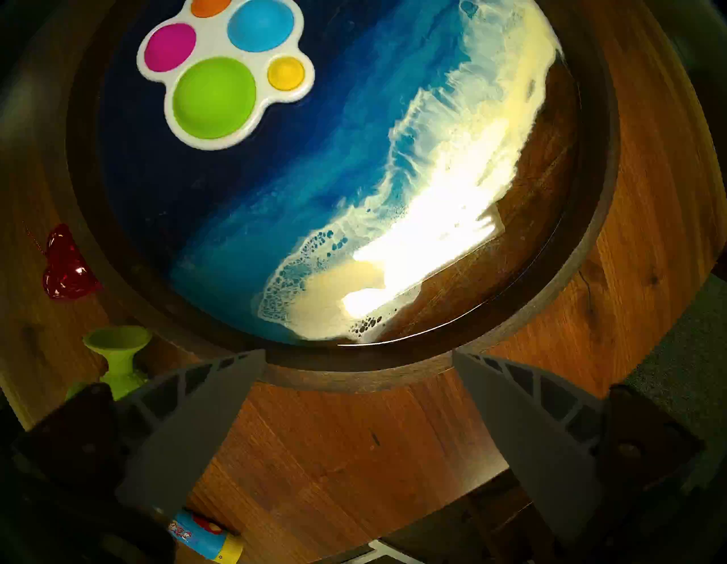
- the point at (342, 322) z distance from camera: 21.1 cm
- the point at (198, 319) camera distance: 18.4 cm
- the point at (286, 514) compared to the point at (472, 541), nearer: The point at (286, 514)
